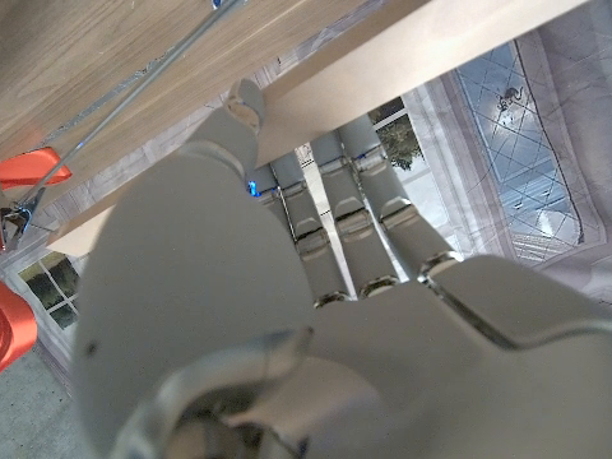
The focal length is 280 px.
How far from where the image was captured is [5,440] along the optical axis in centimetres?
68.6

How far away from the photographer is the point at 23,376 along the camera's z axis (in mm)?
775

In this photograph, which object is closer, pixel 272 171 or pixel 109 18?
pixel 272 171

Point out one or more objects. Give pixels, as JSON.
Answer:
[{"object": "stick", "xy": [427, 50]}]

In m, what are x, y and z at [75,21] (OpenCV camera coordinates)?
(-0.191, -0.159, 0.222)

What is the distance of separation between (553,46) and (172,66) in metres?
0.675

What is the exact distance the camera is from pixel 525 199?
0.625 metres

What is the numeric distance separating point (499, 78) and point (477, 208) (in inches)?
9.14

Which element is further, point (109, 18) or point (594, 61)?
point (594, 61)

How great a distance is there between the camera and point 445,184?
62.7 centimetres

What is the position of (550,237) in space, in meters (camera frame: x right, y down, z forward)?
(0.505, 0.017, 0.642)

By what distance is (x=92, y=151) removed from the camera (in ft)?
1.611

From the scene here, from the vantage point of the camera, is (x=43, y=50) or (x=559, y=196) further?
(x=559, y=196)

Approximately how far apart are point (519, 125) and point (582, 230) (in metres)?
0.240

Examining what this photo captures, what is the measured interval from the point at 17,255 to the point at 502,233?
1206 mm

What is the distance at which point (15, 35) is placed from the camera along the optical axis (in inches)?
7.95

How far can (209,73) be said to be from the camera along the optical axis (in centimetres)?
47.0

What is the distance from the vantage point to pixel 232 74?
0.533 m
